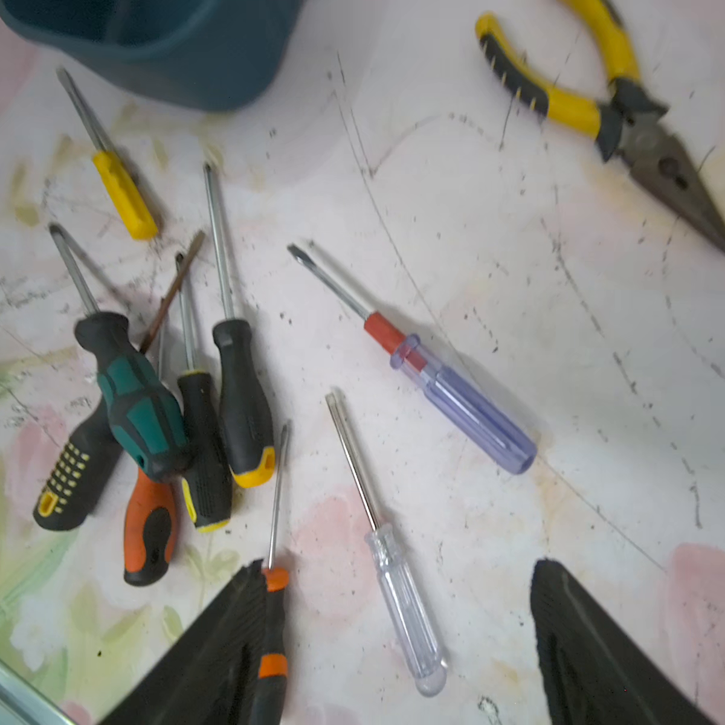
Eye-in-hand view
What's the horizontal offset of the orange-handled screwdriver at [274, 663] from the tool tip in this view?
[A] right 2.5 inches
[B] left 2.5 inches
[B]
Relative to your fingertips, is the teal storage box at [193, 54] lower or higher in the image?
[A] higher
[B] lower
[A]
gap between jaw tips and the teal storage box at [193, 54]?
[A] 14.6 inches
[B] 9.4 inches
[B]
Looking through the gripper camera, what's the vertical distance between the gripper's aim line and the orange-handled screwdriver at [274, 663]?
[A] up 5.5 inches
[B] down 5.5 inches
[B]
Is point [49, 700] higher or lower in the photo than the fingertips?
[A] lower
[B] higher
[A]
